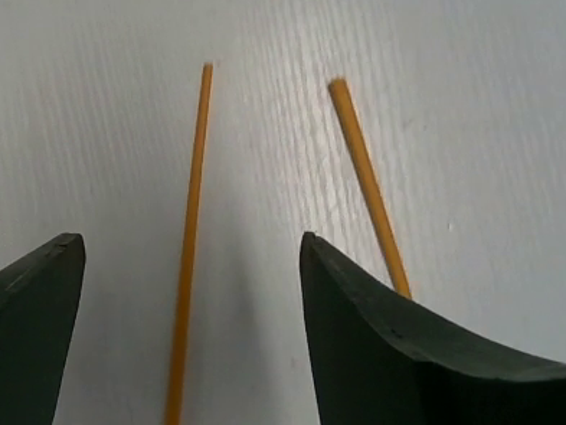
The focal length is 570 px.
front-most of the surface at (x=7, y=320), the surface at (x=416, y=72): surface at (x=7, y=320)
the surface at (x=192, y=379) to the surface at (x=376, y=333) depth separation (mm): 175
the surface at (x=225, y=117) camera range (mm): 258
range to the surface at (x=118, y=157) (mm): 255
